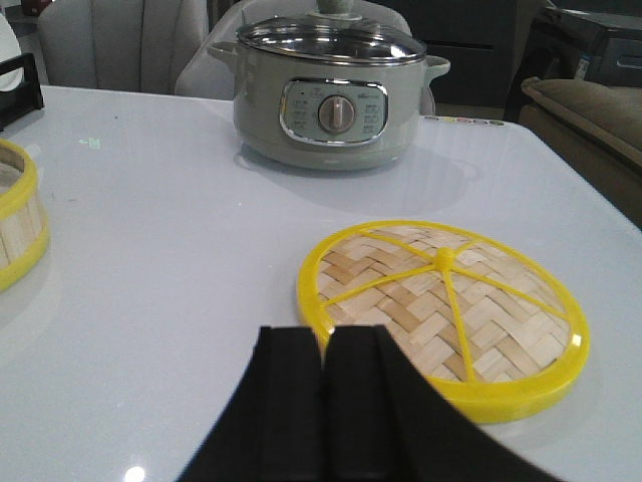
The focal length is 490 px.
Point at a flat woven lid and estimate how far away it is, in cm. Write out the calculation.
Location: (447, 306)
Edge pixels: (312, 250), (578, 374)
Size in the image = √((578 - 312)² + (374 - 250)²) = 293 px
Real size ≈ 21.7 cm
Depth = focal length · real size / size in the image = 490 · 21.7 / 293 = 36.3 cm
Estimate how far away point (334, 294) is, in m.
0.369
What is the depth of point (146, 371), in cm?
32.1
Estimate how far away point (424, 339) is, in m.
0.328
